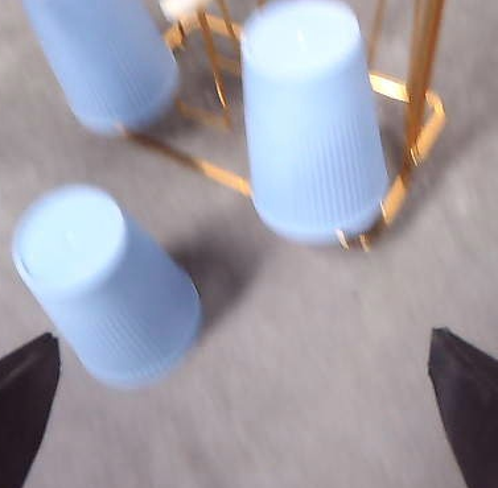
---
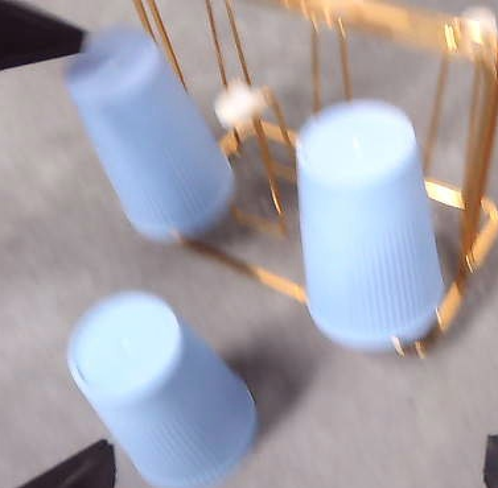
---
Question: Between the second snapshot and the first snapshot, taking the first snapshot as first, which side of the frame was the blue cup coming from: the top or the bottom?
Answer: The top.

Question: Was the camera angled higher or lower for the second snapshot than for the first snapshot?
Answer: Higher.

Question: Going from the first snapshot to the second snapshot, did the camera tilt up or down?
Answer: Up.

